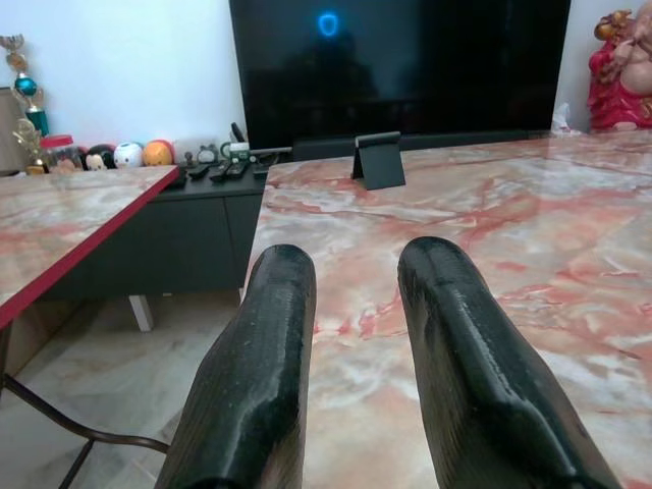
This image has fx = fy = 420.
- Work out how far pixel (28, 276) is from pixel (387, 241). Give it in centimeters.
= 39.1
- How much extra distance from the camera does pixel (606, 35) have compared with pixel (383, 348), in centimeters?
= 102.5
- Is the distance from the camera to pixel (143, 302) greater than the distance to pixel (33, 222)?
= Yes
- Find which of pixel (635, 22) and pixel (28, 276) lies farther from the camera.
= pixel (635, 22)
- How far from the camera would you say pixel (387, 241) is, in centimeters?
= 46.0
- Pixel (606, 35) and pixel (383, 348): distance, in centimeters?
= 153.7
